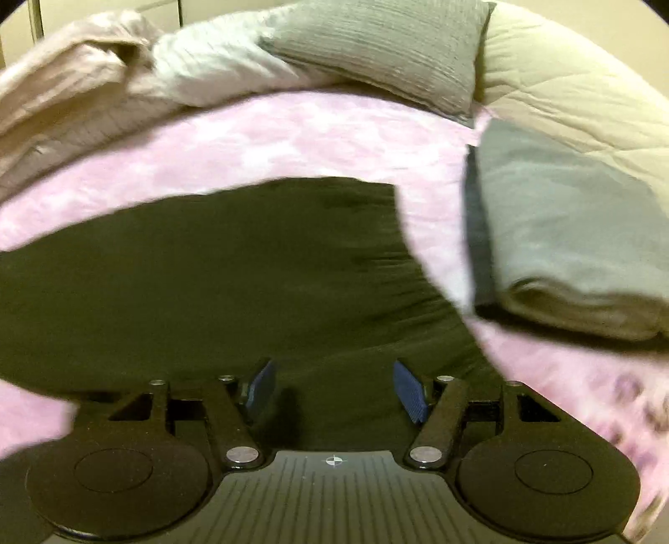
- From where this photo was taken, how far away is the grey pillow at (385, 55) (cm)?
- 51.7cm.
- How much depth separates the surface at (194, 342) from the surface at (183, 103) (cm)?
- 27.2cm.
- Of the surface at (128, 359) and the surface at (94, 214), which has the smaller depth?
- The surface at (128, 359).
- Quick one: depth of the surface at (67, 201) (cm)?
- 36.3cm.
- I want to know how far the surface at (64, 227) is from the camera. Answer in cm.
- 31.4cm.
- What depth would a depth sensor at the camera report for the surface at (250, 87) (cm)?
- 55.8cm.
- distance from the surface at (183, 103) to the grey pillow at (385, 55) (cm)?
- 42.0cm.
